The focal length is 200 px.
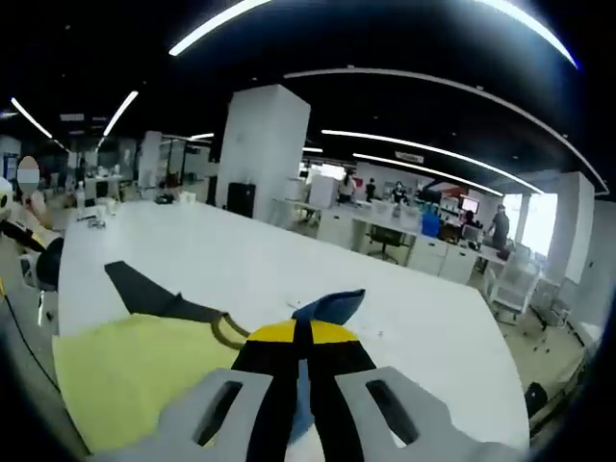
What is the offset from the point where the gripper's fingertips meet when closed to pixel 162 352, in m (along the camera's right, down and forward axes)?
(-0.271, 0.166, 0.128)

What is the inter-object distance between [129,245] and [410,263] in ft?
7.84

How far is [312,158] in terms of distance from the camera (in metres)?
6.24

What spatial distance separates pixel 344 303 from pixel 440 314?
24.33 inches

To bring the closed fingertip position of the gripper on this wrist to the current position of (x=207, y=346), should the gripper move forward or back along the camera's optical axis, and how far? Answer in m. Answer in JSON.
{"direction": "forward", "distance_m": 0.185}

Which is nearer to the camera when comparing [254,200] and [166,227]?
[166,227]

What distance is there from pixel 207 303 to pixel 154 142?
20.356 feet

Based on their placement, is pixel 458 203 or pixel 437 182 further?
pixel 437 182

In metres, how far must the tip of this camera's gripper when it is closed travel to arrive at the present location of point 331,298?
0.01

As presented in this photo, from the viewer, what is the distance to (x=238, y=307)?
18.15 inches

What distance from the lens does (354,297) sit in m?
0.14

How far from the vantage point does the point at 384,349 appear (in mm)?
381

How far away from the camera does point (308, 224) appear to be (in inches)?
167.16

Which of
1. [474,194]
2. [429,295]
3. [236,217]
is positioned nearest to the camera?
[429,295]

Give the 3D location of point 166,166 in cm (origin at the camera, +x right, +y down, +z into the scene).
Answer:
(-404.0, -194.4, 479.1)

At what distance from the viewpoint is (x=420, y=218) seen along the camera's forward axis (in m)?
2.11

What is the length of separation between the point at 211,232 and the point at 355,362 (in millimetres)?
1003

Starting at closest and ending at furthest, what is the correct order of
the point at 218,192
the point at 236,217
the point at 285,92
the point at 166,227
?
1. the point at 166,227
2. the point at 236,217
3. the point at 285,92
4. the point at 218,192

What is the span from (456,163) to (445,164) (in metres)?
0.40

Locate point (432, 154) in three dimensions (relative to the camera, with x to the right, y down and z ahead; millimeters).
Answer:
(3653, -2205, 4657)

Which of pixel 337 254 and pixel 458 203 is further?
pixel 458 203

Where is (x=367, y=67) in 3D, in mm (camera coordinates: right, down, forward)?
(791, -2062, 1850)

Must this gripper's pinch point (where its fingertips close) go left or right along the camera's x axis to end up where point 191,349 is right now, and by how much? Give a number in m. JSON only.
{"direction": "left", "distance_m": 0.223}

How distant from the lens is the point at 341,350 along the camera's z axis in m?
0.08

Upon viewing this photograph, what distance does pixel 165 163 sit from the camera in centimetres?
473.5

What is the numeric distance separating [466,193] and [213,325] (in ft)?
22.25

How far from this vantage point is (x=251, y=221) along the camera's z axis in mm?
1263
